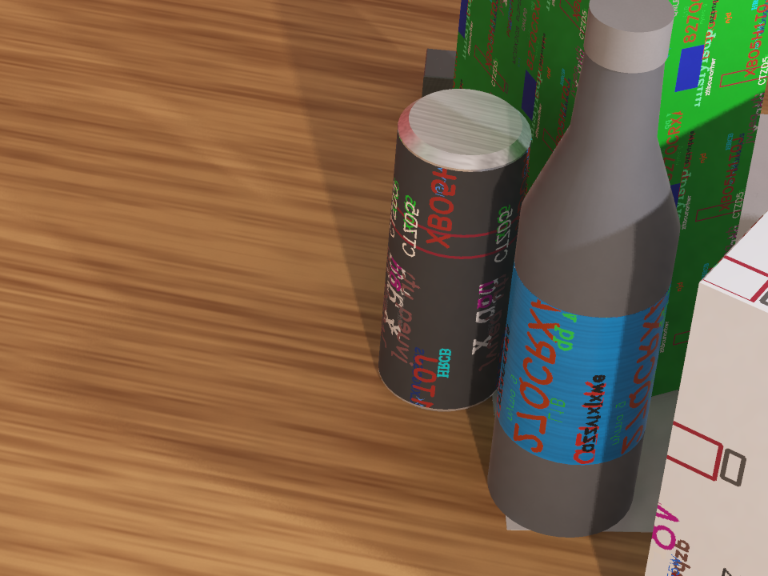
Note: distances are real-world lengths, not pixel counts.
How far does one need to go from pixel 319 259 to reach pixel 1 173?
15.9 cm

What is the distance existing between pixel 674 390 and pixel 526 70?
0.499 ft

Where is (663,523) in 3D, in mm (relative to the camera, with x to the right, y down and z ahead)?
(100, 84, 879)

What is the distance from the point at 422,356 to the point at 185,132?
225 millimetres

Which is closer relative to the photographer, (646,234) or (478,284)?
(646,234)

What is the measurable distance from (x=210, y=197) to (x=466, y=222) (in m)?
0.208

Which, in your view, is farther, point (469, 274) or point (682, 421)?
point (469, 274)

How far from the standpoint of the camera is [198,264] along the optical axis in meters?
1.100

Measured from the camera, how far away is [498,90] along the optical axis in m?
1.059

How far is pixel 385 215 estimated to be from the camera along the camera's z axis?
1137mm

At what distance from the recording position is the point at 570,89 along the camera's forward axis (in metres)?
0.995

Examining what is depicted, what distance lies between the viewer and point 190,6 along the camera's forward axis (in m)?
1.263

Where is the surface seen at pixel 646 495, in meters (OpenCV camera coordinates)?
(0.107, 0.085, 1.002)

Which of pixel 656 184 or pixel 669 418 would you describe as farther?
pixel 669 418

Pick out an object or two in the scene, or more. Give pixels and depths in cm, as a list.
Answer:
- can (452,247): 97.3 cm

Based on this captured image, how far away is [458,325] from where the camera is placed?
0.999 metres

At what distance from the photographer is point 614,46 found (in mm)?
851

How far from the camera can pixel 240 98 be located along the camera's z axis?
1.202 metres
